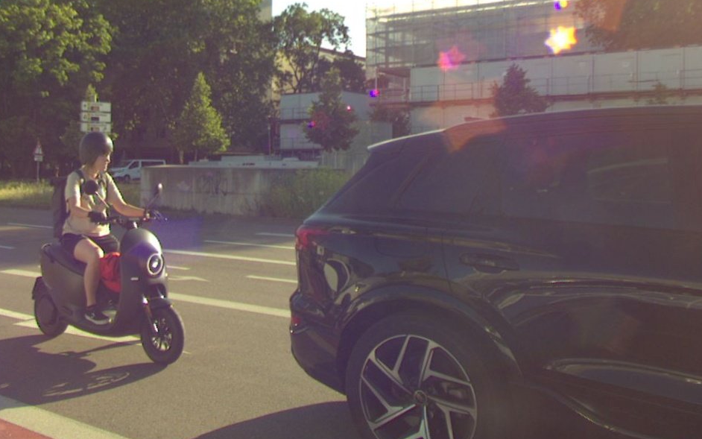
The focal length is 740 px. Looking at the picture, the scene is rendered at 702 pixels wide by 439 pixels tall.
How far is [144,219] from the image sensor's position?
5.47 metres

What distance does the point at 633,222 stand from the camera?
3.14m

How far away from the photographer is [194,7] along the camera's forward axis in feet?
248

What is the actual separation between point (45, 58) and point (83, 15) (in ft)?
25.8

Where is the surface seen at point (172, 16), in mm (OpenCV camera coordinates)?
(-18823, -20679, 75148)

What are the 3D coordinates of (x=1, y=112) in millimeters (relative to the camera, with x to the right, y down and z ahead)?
(-29398, -8555, 58411)

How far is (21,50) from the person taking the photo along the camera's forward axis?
185 ft

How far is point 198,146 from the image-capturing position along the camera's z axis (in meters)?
39.8

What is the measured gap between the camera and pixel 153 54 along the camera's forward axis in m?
70.1

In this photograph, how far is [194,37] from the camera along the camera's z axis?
7639cm

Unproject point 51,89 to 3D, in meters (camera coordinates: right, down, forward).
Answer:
(-27.81, -11.54, 64.93)

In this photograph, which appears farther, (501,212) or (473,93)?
(473,93)

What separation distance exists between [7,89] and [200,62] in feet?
71.7

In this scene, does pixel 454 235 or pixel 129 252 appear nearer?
pixel 454 235

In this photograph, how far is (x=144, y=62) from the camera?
69.9m

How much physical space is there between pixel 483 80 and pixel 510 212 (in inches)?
1992

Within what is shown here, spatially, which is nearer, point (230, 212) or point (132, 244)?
point (132, 244)

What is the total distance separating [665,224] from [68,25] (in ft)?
210

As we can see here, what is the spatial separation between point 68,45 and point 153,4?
1567 centimetres

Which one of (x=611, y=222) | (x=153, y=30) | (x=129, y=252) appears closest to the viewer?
(x=611, y=222)

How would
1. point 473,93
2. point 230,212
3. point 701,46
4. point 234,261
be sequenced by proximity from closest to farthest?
1. point 234,261
2. point 230,212
3. point 701,46
4. point 473,93

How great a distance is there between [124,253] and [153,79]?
6944 cm

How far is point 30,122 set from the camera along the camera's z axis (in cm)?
6028
